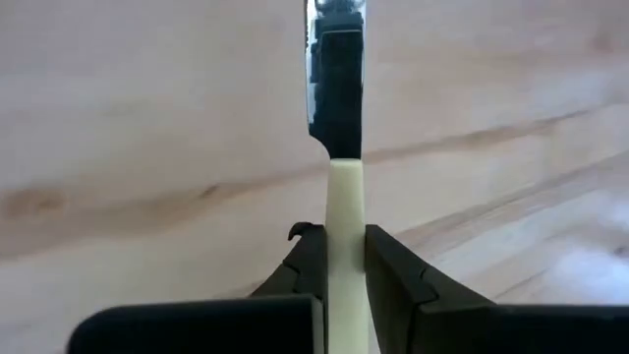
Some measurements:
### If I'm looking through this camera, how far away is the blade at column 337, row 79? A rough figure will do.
3 in.

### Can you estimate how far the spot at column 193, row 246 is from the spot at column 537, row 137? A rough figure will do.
10 in.

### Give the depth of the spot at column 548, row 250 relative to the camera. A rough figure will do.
11 in.

